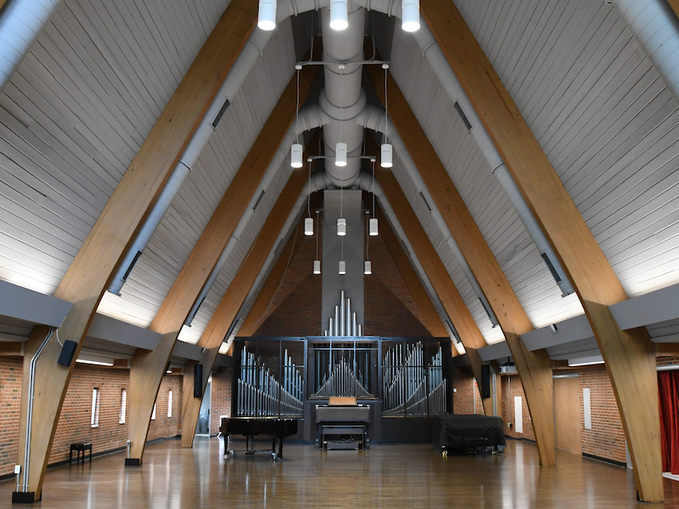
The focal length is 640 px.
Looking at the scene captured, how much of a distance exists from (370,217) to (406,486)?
35.5 ft

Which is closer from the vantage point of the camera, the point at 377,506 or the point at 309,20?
the point at 377,506

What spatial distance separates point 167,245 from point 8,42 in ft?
19.0

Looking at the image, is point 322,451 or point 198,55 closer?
point 198,55

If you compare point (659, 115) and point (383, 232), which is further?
point (383, 232)

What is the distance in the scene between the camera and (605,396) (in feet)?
39.0

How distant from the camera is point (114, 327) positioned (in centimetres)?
957

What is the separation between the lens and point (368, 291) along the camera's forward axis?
1950 cm

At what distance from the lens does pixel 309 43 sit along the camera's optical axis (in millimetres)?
11039

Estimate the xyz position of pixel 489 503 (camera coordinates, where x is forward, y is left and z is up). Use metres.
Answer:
(7.51, -1.78, -2.95)

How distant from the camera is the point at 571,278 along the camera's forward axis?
768cm

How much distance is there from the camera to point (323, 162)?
51.4ft

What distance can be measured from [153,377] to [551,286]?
711 cm

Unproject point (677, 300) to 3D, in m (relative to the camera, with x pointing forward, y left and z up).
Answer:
(6.43, -3.41, -0.47)

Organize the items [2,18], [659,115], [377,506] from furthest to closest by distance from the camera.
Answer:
[377,506]
[659,115]
[2,18]

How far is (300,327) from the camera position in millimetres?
19279

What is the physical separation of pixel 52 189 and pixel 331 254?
12.0 metres

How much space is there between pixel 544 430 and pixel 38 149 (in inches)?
362

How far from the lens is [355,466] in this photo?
36.7ft

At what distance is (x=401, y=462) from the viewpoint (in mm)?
11806

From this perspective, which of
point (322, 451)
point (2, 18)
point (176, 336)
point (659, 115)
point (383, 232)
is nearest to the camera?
point (2, 18)

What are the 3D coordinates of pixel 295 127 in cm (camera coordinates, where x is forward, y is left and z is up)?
(1179, 79, 230)

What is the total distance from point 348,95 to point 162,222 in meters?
3.92
